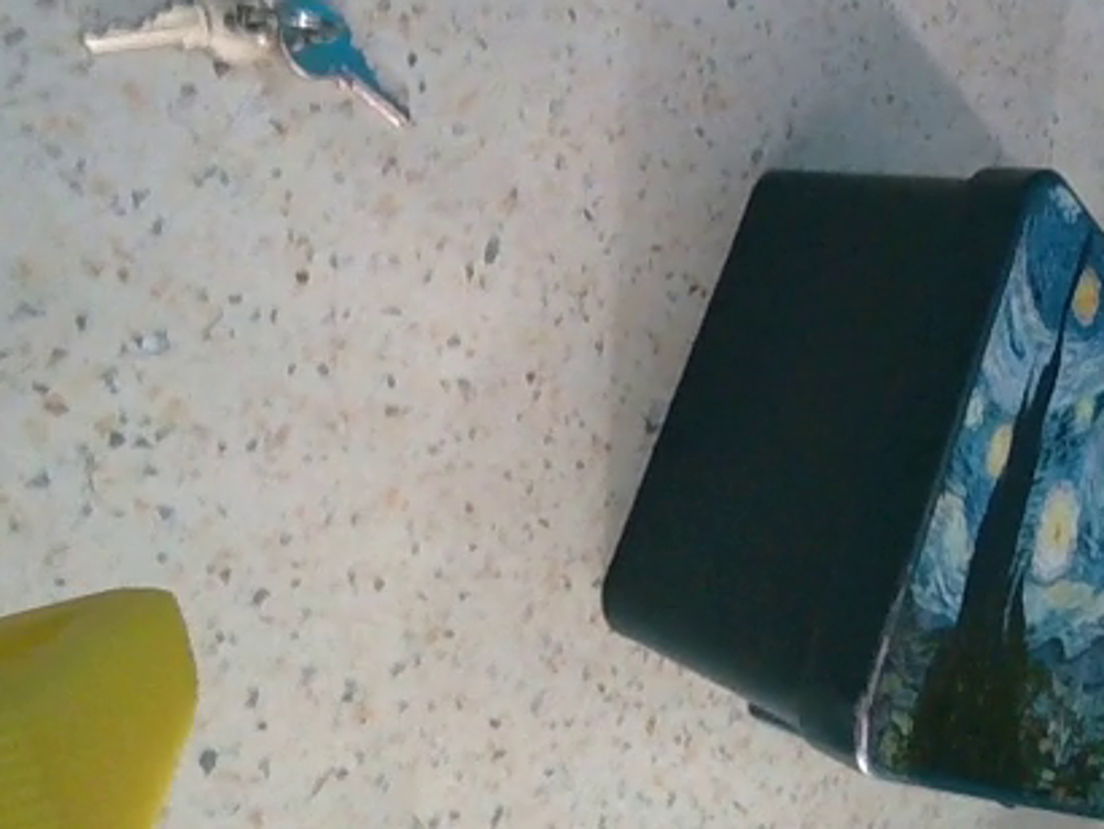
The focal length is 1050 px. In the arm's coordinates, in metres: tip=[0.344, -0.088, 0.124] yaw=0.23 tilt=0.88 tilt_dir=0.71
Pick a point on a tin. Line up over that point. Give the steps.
Tin: pixel (819, 426)
Going straight down, the gripper lands at: (163, 420)
Gap right in the image ≈ 0.119 m
Gap up in the image ≈ -0.015 m
Image right, in the arm's axes = (cos(yaw), sin(yaw)) = (cos(0.23), sin(0.23)) = (0.974, 0.228)
Image up, in the arm's axes = (-sin(yaw), cos(yaw)) = (-0.228, 0.974)
Move = gap right * image right + gap up * image up = 0.119 * (0.974, 0.228) + (-0.015) * (-0.228, 0.974) = (0.119, 0.013) m
Goal = tip + move = (0.344, -0.088) + (0.119, 0.013) = (0.463, -0.075) m
Distance to move = sqrt(0.119^2 + 0.013^2) = 0.120 m
Already lined up (within 0.02 m)? 0.120 >= 0.02, so no
